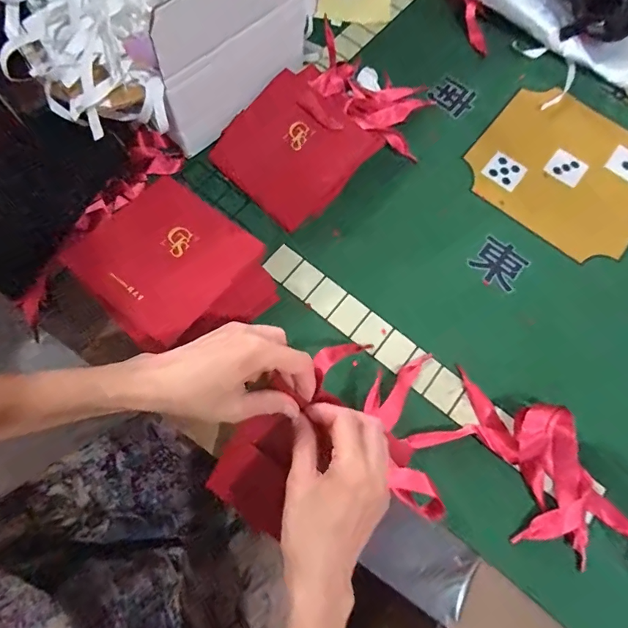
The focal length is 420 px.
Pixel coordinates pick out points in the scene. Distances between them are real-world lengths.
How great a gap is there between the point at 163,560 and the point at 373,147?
528 mm

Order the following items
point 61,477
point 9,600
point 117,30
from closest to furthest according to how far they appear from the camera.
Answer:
point 9,600 → point 117,30 → point 61,477

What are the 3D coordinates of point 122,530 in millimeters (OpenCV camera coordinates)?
(-211, 236, 456)

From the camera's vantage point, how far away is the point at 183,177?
0.470 metres

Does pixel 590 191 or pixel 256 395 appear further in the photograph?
pixel 590 191

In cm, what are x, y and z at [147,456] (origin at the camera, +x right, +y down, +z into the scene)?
(-19.8, 16.9, 49.2)

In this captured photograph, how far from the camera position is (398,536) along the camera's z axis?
391 mm

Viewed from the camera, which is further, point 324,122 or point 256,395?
point 324,122

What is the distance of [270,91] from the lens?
484 millimetres

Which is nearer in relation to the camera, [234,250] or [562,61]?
[234,250]

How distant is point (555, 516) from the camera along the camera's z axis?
1.259 ft

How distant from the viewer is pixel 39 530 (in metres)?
0.408

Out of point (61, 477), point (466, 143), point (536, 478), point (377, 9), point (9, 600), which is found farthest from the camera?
point (377, 9)

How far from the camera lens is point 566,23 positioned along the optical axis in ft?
1.821

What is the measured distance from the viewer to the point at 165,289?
422 millimetres

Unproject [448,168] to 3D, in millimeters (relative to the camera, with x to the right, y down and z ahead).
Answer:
(165, -180, 517)

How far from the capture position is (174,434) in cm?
51.0

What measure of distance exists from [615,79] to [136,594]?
843mm

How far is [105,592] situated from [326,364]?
0.310 metres

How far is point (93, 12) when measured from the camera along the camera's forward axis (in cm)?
33.2

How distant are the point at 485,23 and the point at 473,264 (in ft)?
1.201

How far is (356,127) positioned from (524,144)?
0.748 ft

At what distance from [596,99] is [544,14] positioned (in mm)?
134
